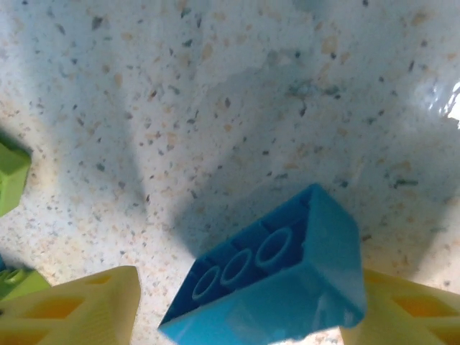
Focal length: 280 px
Q: how far forward along the gripper's axis is the green block @ x=15, y=161 relative to the finger tips
[A] 5.4 centimeters
[B] 3.1 centimeters
A: [B]
Q: How far is the bright blue brick @ x=283, y=280 from me, looking through this camera?
[A] 2.9 centimeters
[B] 6.0 centimeters
[C] 12.2 centimeters
A: [B]
Q: What move in the plane at right angles to the fingers makes the tool tip face the green block @ x=15, y=161 head-on?
[A] 8.6 centimeters to the left, then 2.9 centimeters up
[B] 8.6 centimeters to the left, then 2.9 centimeters down
[C] 8.6 centimeters to the right, then 2.9 centimeters down
[D] 8.6 centimeters to the right, then 2.9 centimeters up
A: [A]
